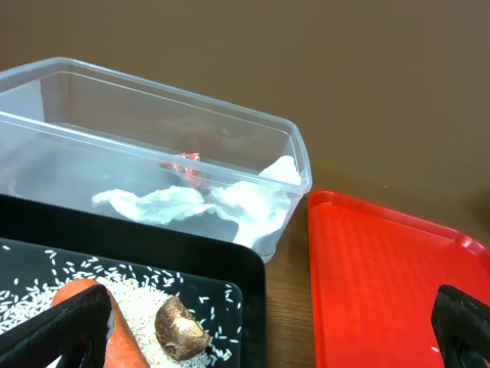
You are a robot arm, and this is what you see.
The carrot near 126,354 is to the right of the end effector, true? -> No
wrist camera vertical offset from the gripper's centerline to the carrot near 126,354
No need to be exact. Reply in plain English. -> 12 cm down in the tool frame.
depth from camera for the carrot near 126,354
No need to be exact. Reply in plain English. -> 21 cm, roughly.
